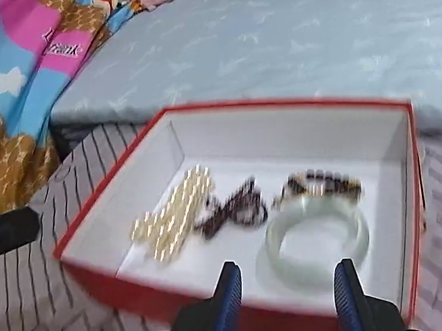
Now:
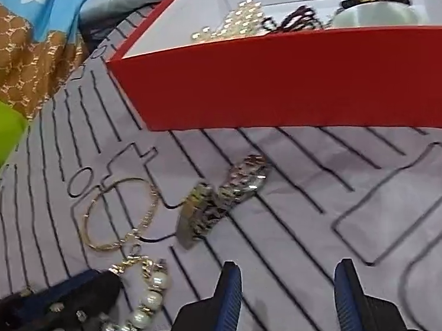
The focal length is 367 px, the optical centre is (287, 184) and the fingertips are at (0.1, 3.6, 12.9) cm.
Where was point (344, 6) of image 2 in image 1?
[292, 189]
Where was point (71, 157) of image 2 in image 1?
[30, 307]
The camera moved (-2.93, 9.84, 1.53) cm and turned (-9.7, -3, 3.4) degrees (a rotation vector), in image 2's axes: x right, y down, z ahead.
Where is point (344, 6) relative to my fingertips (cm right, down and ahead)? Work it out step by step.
Same point in image 1: (292, 189)
Lens distortion: too large to triangulate
Estimated depth ≈ 26.9 cm
Right of the camera ≈ 4.6 cm
Down from the camera ≈ -14.4 cm
From the fingertips = (right, down, depth) - fingertips = (4.6, -14.4, 26.9) - (0.1, 3.6, 12.9) = (4.5, -18.0, 14.0) cm
Between the fingers? no
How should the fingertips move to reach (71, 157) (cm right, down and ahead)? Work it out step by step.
Same point in image 1: (30, 307)
Lens distortion: too large to triangulate
Estimated depth ≈ 26.4 cm
Right of the camera ≈ -17.8 cm
Down from the camera ≈ -2.2 cm
From the fingertips = (right, down, depth) - fingertips = (-17.8, -2.2, 26.4) - (0.1, 3.6, 12.9) = (-17.9, -5.8, 13.5) cm
Between the fingers? no
